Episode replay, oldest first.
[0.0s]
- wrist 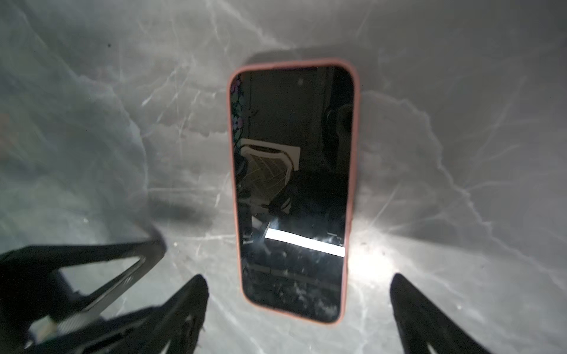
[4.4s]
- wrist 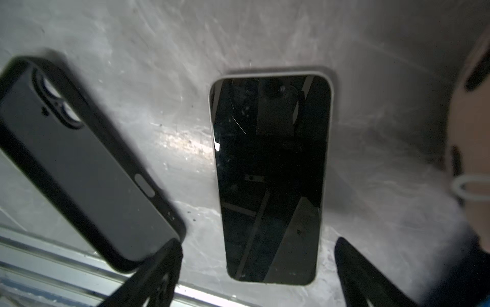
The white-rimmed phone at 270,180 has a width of 3 inches.
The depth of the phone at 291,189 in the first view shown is 5 inches.
